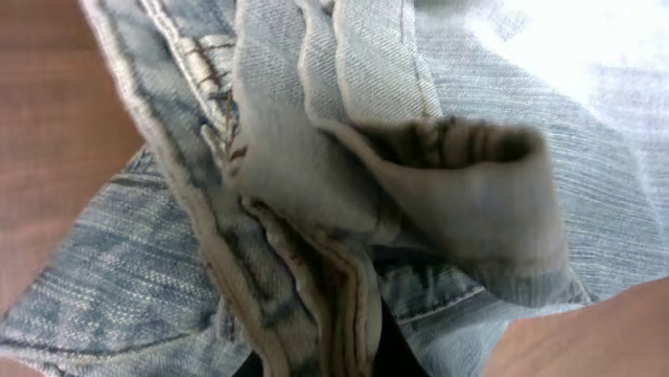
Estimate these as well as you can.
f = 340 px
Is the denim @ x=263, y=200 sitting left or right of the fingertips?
Left, judging by the image.
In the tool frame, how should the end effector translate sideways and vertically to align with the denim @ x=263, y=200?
The gripper should go 1.9 cm left and 2.8 cm up.
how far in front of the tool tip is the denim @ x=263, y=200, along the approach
The denim @ x=263, y=200: 1.3 cm.
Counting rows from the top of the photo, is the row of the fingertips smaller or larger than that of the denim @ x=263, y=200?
The row number is larger for the fingertips.
